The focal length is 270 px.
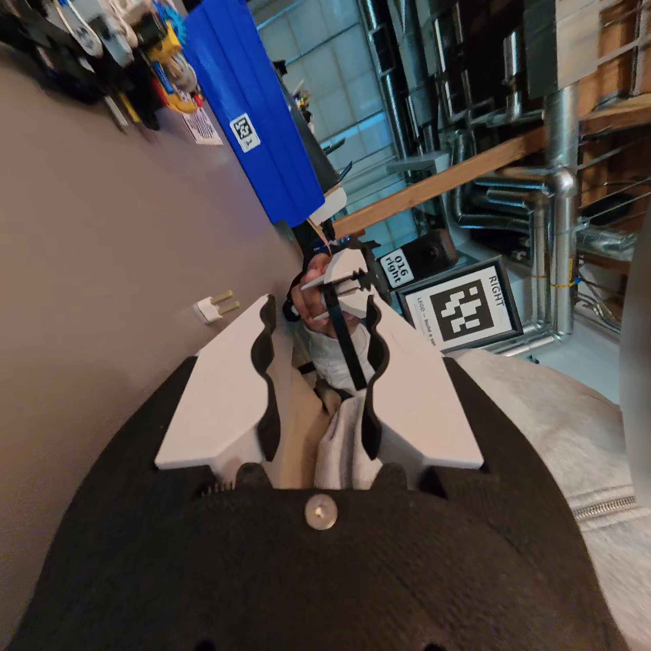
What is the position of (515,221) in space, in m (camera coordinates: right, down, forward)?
(2.128, -1.165, 3.053)

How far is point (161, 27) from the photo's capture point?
149 millimetres

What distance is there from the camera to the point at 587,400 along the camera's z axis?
0.292 m

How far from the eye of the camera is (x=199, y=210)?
23.5cm

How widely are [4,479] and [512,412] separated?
35.7 centimetres

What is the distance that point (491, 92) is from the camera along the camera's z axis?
3.259 meters

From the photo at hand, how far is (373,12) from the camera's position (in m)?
4.553

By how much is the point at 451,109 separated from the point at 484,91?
1.369 ft

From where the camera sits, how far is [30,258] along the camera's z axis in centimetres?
9.5

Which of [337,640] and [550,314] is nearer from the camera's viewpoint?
[337,640]

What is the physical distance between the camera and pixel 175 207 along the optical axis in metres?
0.199

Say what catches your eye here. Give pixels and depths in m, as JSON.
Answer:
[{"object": "beam", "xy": [343, 338], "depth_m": 0.165}]

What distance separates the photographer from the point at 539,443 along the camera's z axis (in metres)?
0.257

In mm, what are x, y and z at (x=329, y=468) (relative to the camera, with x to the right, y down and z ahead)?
(3, 138, 265)

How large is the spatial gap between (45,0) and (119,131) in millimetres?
53

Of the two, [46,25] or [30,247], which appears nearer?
[30,247]

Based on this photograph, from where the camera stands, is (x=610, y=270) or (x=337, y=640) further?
(x=610, y=270)

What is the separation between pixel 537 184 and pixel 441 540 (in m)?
3.106
